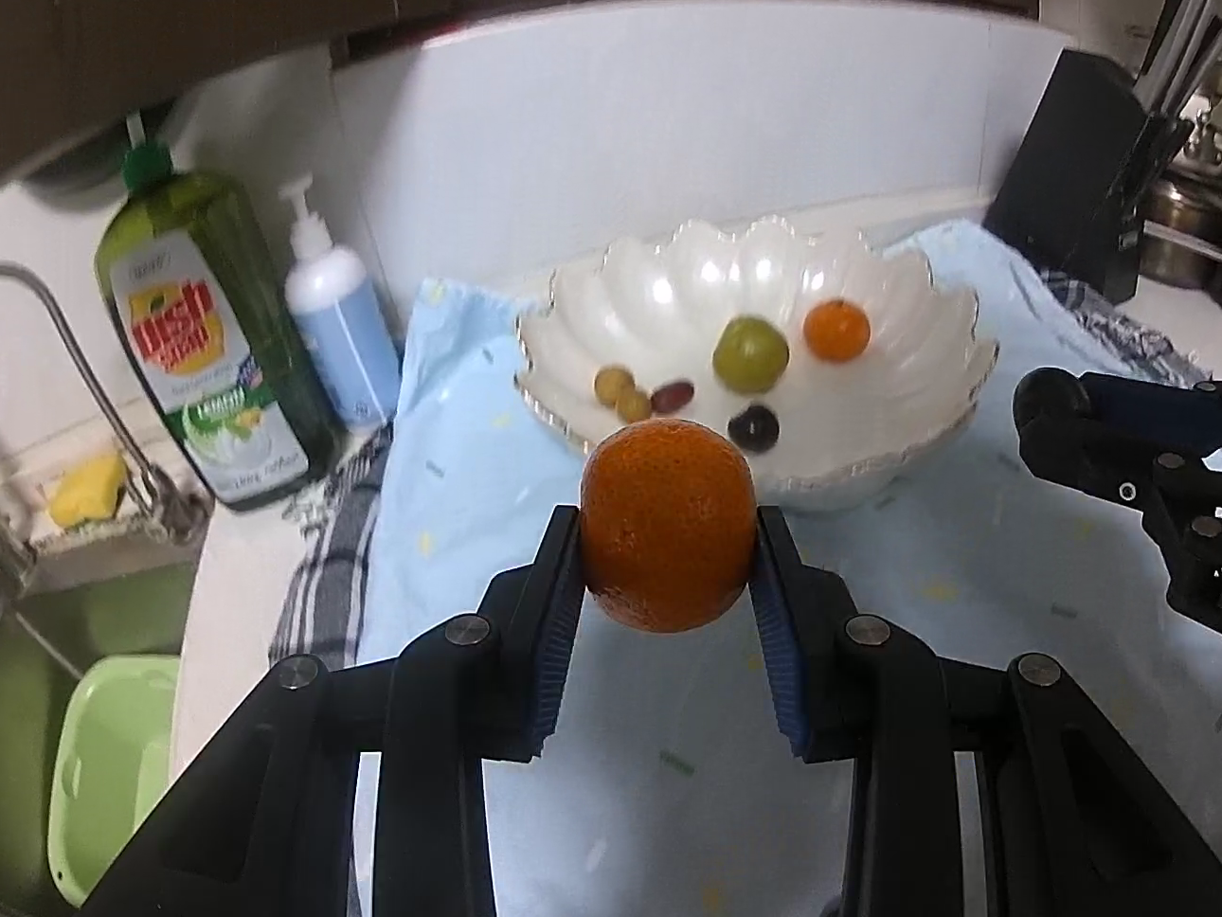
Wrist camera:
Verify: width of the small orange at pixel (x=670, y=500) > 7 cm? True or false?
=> False
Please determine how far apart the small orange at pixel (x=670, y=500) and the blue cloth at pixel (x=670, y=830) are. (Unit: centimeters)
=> 16.4 cm
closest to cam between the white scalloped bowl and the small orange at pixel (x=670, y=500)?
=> The small orange
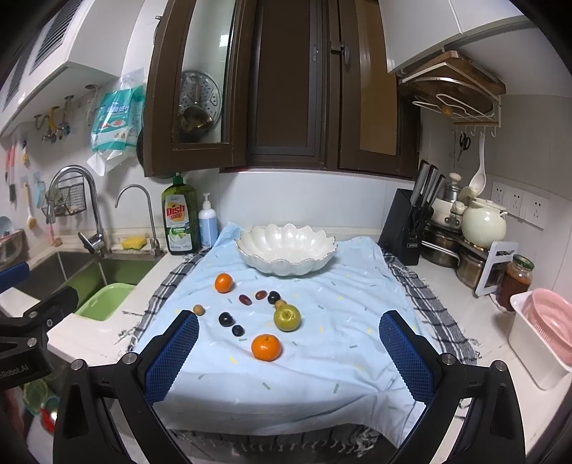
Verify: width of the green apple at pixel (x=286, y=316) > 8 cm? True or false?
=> False
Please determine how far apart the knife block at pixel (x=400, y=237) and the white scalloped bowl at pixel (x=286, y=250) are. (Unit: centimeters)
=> 36.4 cm
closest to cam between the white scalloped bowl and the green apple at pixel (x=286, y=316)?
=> The green apple
